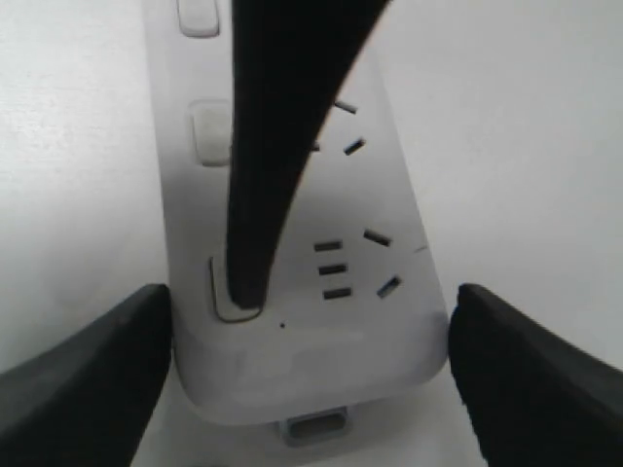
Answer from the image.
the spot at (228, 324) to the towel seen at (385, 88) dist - towel not found
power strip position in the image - (321, 341)
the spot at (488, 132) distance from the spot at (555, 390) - 135 mm
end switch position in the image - (219, 306)
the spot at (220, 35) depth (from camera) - 143 mm
